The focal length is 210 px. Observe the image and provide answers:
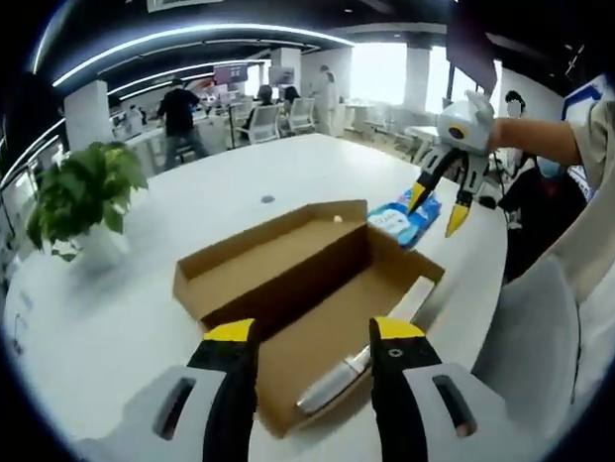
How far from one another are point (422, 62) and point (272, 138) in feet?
12.808

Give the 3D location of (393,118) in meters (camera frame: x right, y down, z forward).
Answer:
(1.918, -2.526, 3.923)

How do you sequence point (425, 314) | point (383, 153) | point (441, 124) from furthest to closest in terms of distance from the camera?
point (383, 153) → point (425, 314) → point (441, 124)

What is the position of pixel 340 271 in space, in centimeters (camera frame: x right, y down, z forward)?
(5.4, 6.7, 34.1)

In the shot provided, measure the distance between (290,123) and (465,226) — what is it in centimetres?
305.3

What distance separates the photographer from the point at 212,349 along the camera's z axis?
2.94 inches

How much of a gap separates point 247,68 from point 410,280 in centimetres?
365.3

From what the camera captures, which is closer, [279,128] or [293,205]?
[293,205]

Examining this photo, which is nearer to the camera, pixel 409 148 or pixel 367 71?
pixel 409 148

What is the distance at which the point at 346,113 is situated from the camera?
13.522 feet

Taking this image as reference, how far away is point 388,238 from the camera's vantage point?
1.018 feet

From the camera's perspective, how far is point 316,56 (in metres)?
4.614

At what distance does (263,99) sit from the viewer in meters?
2.177

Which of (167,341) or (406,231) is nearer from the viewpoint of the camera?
(167,341)

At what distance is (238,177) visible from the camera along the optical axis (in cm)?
68.9

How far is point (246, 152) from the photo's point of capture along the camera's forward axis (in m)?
0.925

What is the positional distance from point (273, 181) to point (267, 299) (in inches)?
18.66

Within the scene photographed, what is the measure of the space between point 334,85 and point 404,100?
1.882 m

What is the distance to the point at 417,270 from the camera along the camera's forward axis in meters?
0.288

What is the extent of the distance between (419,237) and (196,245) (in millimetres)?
508

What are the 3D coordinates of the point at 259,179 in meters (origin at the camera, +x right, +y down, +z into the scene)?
(-0.159, -0.169, 0.671)

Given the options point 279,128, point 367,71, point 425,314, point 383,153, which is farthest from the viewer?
point 367,71

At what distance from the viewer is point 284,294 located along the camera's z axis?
27.3cm
